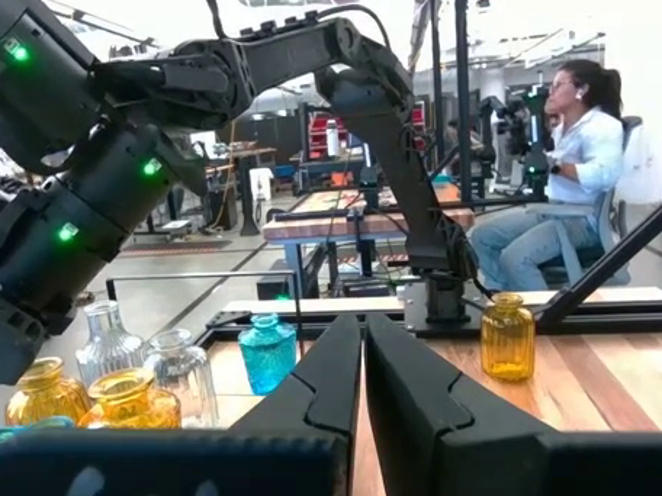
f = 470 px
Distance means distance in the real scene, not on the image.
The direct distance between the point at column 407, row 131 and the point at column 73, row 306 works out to 37.3 centimetres.
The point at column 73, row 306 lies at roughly 27.8 centimetres from the camera.
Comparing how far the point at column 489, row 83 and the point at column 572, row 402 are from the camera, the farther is the point at column 489, row 83.
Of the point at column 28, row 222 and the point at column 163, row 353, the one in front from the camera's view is the point at column 28, row 222.
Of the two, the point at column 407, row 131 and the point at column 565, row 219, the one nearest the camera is the point at column 407, row 131.
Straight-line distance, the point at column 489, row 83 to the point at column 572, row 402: 480.3 centimetres.
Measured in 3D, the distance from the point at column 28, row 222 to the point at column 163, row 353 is 18.8 centimetres.
